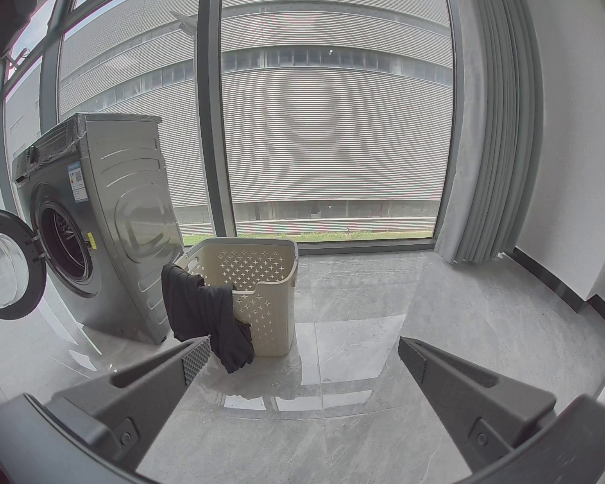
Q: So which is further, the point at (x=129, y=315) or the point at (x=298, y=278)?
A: the point at (x=298, y=278)
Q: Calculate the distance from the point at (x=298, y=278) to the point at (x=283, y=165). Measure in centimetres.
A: 64.5 cm
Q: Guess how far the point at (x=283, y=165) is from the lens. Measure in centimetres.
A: 112.3 cm
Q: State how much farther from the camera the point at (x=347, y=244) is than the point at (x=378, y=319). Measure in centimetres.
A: 52.3 cm
